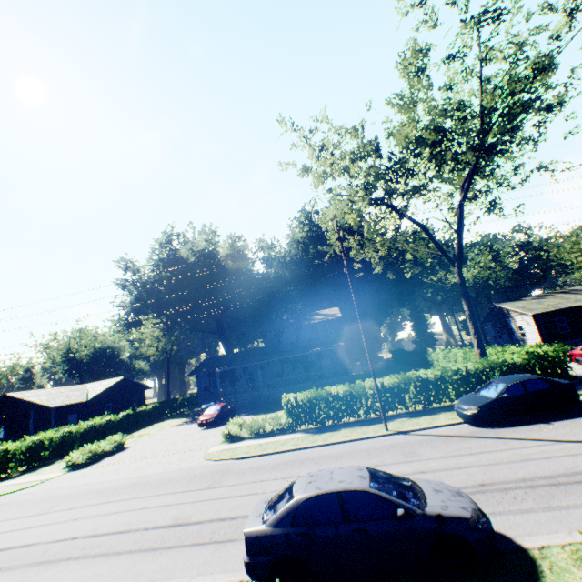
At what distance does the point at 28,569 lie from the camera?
8305 mm

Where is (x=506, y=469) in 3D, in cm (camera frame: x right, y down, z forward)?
(644, 535, 871)

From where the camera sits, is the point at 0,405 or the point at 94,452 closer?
the point at 94,452

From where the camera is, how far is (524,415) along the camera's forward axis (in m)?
12.7

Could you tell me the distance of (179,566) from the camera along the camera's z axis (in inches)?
280

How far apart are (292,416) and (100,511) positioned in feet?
33.6

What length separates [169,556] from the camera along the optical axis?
299 inches

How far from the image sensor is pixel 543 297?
1372 inches

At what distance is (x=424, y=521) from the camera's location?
5.40 meters

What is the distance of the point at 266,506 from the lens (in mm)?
6684

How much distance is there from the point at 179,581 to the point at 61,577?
12.3ft

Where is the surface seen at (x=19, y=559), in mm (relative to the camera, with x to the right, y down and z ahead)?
(-8366, 8282, 8969)

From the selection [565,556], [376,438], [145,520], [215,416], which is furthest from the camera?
[215,416]

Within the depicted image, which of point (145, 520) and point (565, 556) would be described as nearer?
point (565, 556)

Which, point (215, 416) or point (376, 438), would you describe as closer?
point (376, 438)

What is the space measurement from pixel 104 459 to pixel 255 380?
754 inches

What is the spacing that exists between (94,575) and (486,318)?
153ft

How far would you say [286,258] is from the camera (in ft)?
230

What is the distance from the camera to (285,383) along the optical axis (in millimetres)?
37531

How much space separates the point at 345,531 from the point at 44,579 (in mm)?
8415

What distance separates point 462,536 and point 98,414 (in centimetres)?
4184

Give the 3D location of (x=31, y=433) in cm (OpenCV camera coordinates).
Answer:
(-2688, 1473, 3012)

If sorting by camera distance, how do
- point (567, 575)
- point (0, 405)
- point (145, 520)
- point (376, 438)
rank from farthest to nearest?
point (0, 405)
point (376, 438)
point (145, 520)
point (567, 575)
